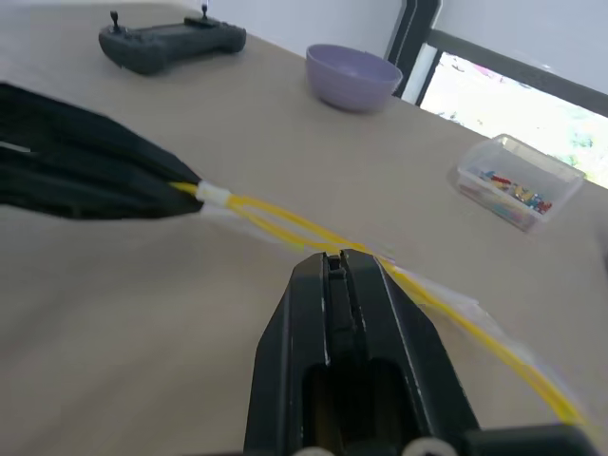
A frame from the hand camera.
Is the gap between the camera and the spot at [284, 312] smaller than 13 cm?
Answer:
yep
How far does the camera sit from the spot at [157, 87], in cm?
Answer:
40.8 cm
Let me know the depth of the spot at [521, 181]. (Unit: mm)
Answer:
397 mm
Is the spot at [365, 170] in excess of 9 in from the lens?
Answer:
yep
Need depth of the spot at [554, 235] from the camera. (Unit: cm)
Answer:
36.4 cm
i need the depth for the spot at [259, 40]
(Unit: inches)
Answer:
25.2 in
